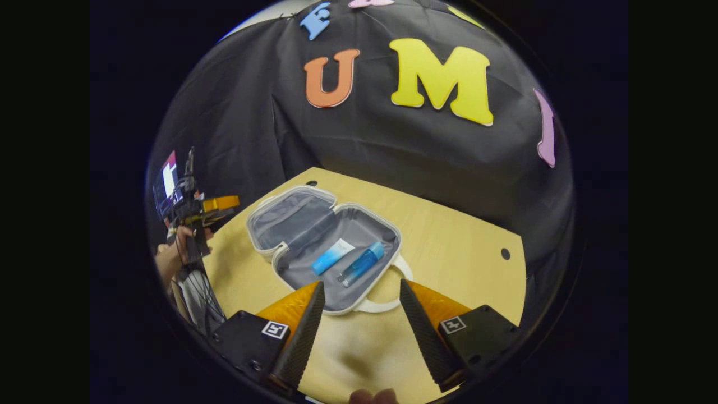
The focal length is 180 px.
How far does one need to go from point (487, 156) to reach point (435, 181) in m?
0.232

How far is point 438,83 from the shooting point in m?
0.380

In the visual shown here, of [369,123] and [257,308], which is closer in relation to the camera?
[257,308]

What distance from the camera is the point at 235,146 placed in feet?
1.925

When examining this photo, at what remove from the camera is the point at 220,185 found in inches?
28.52

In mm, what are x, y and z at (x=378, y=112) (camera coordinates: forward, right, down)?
(567, 67, -389)

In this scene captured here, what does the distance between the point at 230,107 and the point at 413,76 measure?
27.28 inches

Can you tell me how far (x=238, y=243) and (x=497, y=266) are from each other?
2.674ft

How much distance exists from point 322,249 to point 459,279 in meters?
0.372

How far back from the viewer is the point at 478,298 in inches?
12.14

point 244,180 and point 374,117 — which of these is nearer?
point 374,117

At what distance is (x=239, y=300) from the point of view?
0.312 meters

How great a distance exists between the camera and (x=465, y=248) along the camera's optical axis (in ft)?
1.473

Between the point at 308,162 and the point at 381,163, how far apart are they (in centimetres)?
47.6

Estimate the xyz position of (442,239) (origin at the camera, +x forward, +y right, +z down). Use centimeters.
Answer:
(49.0, 25.3, 11.8)

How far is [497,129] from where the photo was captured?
1.179 ft

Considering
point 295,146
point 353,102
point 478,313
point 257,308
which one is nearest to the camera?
point 478,313

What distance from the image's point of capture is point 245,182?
0.718 meters

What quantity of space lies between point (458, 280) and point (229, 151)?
3.231 ft

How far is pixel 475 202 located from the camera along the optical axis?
22.21 inches

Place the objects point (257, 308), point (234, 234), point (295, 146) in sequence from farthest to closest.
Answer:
point (295, 146)
point (234, 234)
point (257, 308)

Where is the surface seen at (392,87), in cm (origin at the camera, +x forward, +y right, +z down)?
(47.1, 11.1, -46.1)
